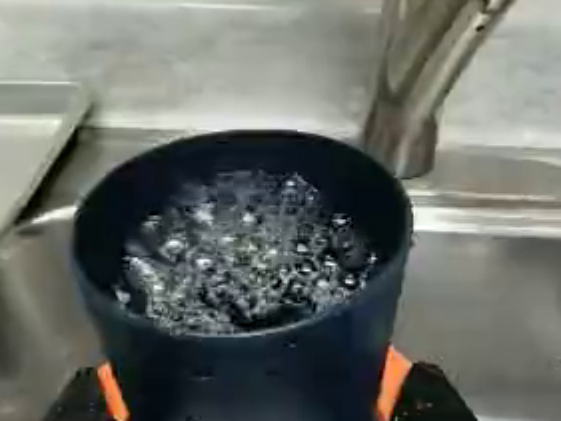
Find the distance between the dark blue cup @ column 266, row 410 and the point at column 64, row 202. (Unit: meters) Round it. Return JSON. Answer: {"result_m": 0.29}
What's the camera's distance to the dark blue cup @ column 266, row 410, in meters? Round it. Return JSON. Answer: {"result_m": 0.08}
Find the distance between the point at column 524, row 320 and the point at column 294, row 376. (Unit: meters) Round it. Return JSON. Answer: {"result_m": 0.33}
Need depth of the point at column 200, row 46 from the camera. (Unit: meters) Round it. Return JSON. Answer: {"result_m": 0.38}
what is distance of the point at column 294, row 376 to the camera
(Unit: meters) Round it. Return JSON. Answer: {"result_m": 0.08}
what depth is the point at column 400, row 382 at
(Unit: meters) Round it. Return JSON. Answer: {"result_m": 0.13}
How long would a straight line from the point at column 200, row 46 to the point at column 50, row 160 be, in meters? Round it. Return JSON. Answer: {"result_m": 0.14}
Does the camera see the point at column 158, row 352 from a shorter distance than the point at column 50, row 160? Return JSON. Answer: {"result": true}
